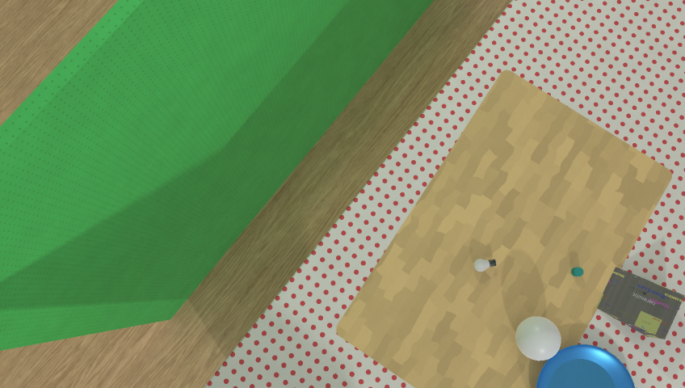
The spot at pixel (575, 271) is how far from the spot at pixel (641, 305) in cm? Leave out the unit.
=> 11.2
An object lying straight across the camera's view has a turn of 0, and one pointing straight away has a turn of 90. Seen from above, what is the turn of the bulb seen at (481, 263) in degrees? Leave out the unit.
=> 11
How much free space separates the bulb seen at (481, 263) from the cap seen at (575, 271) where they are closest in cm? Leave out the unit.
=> 12.7
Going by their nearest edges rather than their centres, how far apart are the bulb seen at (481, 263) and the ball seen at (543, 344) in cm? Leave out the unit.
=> 9.3
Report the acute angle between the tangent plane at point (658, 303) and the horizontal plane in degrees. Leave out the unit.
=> 27
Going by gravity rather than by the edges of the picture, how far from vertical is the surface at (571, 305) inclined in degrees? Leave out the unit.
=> 90
